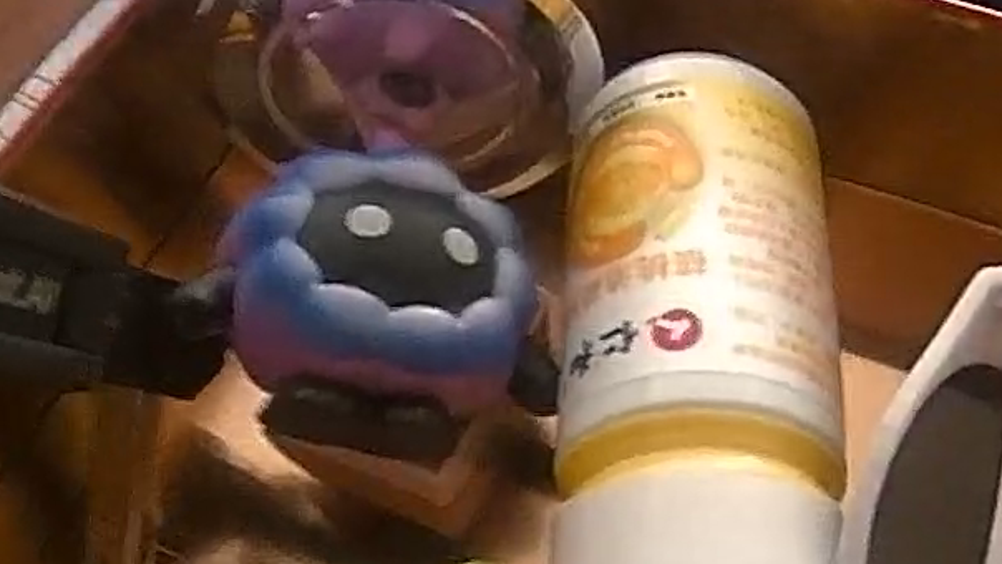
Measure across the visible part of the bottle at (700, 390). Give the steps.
Real size ≈ 4.1 cm
Endpoints: (562, 383), (839, 397)
Size in the image = √((839 − 562)² + (397 − 383)²) = 277 px
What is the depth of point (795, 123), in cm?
19.6
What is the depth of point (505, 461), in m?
0.213
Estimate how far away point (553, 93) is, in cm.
21.5
